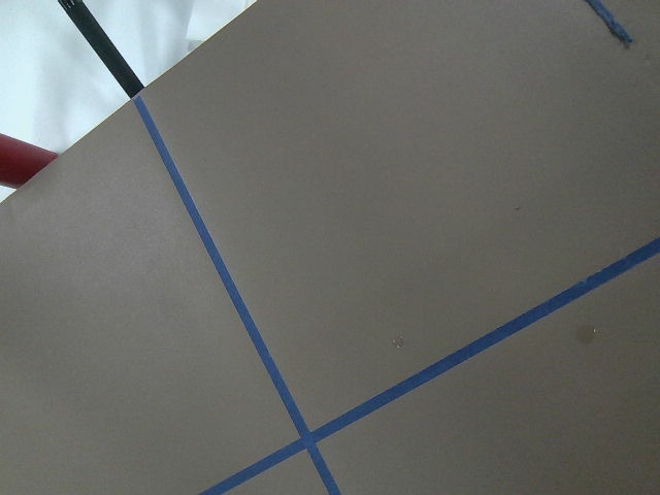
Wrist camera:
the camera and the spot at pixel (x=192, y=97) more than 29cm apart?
yes
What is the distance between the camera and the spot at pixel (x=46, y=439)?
50.8cm
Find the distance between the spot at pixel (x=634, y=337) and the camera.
36.8cm
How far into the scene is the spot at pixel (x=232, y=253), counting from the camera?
46.9cm
